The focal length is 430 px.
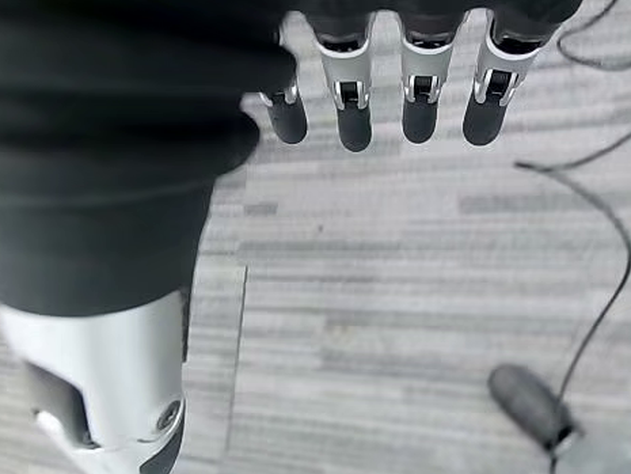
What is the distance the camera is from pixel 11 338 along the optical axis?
6.6 cm

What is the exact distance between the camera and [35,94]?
4.6 centimetres

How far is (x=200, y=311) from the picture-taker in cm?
76.3

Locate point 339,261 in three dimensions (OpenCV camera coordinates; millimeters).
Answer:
(39, 40, 690)

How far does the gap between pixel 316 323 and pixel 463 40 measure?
1.688ft

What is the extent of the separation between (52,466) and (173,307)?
967 millimetres

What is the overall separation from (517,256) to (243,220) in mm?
451

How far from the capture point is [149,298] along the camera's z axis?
6.7 cm

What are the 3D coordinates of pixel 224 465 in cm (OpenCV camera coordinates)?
(-14.6, 36.6, 69.5)

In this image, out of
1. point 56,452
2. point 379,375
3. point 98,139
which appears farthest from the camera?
point 56,452

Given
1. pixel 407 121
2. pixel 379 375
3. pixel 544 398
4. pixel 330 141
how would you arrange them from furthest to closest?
pixel 330 141 → pixel 379 375 → pixel 544 398 → pixel 407 121

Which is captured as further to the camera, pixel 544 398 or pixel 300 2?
pixel 544 398

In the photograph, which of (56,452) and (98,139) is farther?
(56,452)

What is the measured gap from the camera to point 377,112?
2.347 ft

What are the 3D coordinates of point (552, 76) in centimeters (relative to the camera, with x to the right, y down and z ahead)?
(35.3, -23.8, 62.8)

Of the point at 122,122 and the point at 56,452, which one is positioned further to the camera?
the point at 56,452

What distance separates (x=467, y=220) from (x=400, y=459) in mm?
358

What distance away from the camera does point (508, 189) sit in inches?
24.46

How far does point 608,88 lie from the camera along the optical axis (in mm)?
598

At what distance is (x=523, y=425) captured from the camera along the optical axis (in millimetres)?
558

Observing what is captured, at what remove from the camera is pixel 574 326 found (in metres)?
0.562

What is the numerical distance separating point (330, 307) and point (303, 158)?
263mm

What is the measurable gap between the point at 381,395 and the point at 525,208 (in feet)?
1.132
